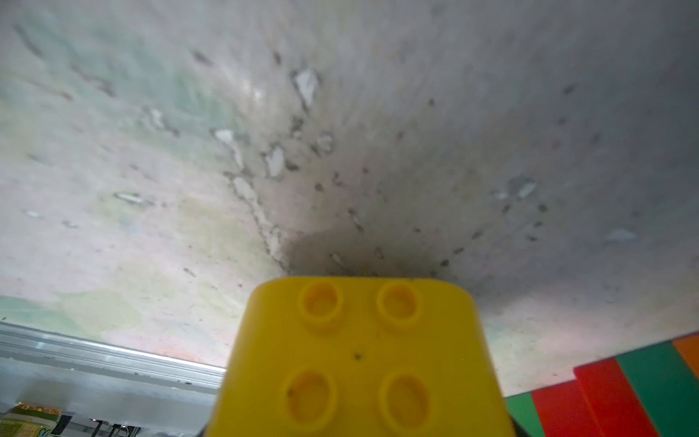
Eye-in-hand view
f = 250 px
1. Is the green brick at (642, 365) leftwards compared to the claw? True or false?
false
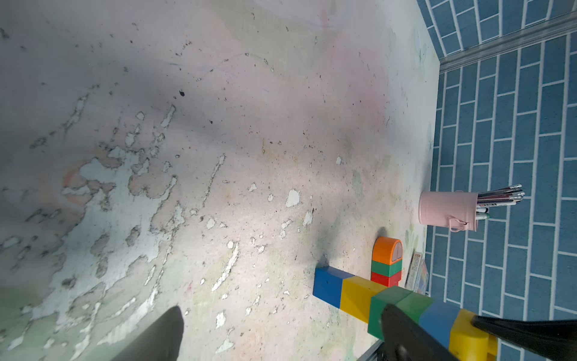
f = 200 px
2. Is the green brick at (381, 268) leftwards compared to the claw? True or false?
false
